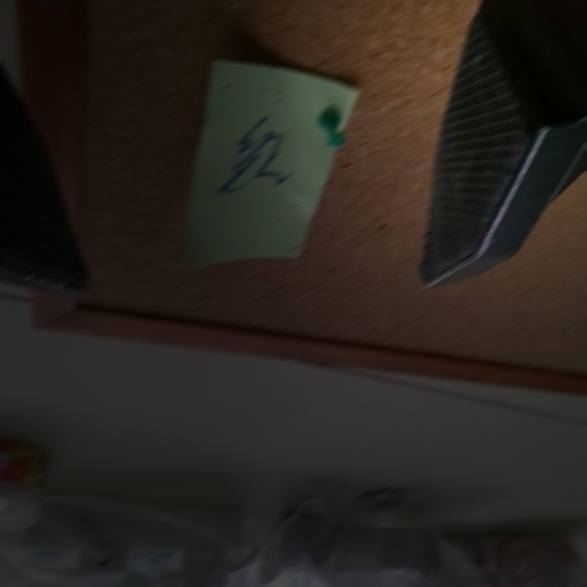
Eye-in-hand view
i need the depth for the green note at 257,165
17 cm.
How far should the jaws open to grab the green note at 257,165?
5 cm.
